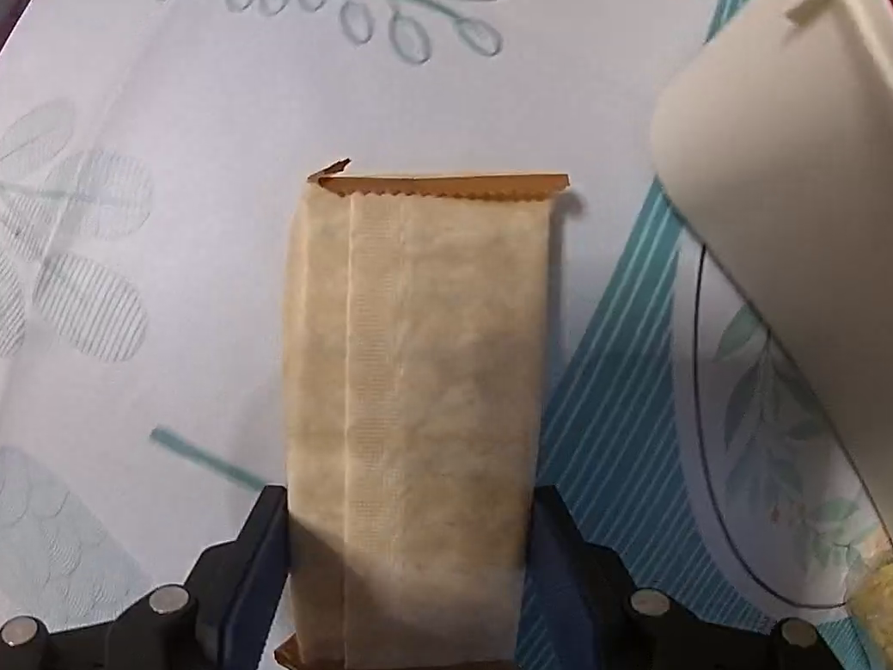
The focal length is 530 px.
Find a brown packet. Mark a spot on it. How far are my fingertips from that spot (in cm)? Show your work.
Where the fingertips would meet: at (402, 505), depth ≈ 13.1 cm
Brown packet: at (415, 421), depth ≈ 9.1 cm
Forward = object depth - fingertip depth = 9.1 - 13.1 = -4.0 cm
Right of the fingertips ≈ 0.2 cm
Down from the fingertips ≈ -2.6 cm
Straight-line distance = √(forward² + right² + down²) = √((-4.0)² + 0.2² + (-2.6)²) = 4.8 cm
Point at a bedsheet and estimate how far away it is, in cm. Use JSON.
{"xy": [200, 69], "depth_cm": 9.9}
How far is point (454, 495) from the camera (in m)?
0.092
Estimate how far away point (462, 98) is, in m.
0.100
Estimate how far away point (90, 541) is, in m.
0.110
